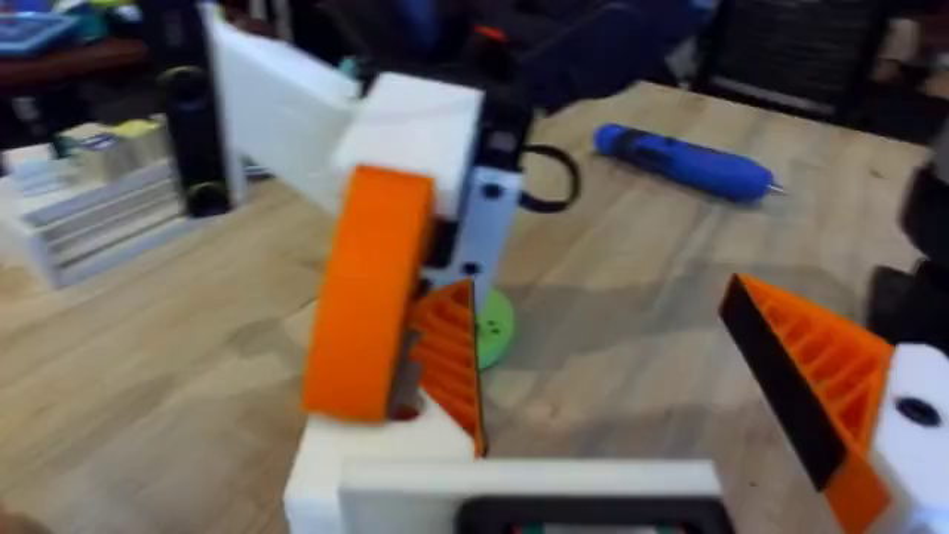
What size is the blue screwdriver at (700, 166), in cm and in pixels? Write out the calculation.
Physical span ≈ 22.3 cm
Edges: (598, 132), (783, 194)
Span in pixels = √((783 - 598)² + (194 - 132)²) = 195 px
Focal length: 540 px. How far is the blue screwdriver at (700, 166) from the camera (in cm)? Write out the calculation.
Depth = focal length × physical span / span in pixels = 540 × 22.3 / 195 = 61.8 cm
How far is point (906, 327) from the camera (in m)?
0.37
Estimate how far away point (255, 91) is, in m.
0.23
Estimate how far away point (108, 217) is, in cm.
46.1
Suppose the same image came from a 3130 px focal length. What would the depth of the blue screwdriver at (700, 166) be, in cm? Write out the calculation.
Depth = focal length × physical span / span in pixels = 3130 × 22.3 / 195 = 357.9 cm
